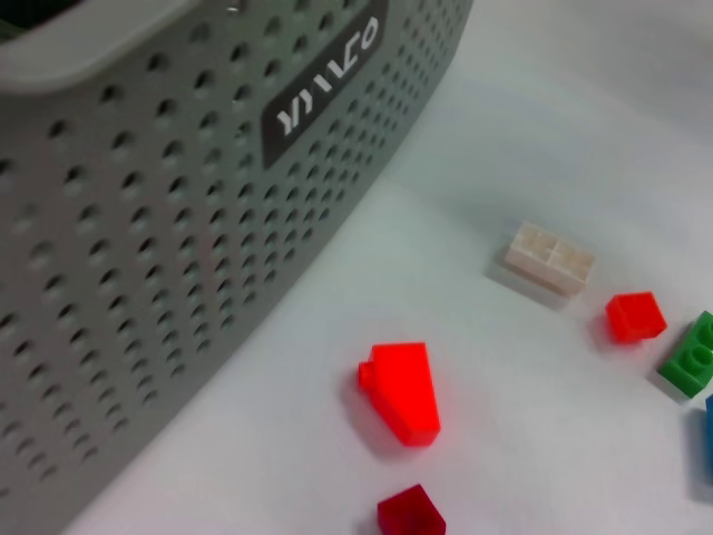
- camera depth of the point at (557, 235): 28.5 cm
- the point at (341, 127) depth: 19.9 cm
- the point at (64, 381) camera depth: 14.3 cm
- front-most of the point at (65, 64), the point at (562, 372): The point at (65, 64)
- Euclidean distance the point at (562, 372) to the point at (557, 235): 6.3 cm
- measured depth of the point at (89, 140): 10.9 cm
- dist the point at (538, 295) to the point at (89, 140): 19.9 cm
